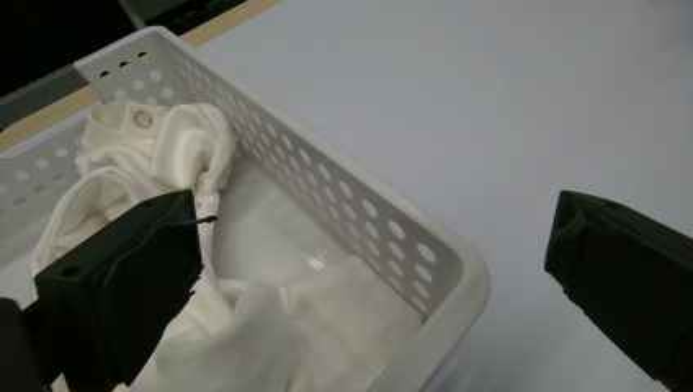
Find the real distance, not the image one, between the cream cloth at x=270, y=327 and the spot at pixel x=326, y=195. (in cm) 7.2 centimeters
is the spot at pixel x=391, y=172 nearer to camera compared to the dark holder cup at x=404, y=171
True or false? not in this picture
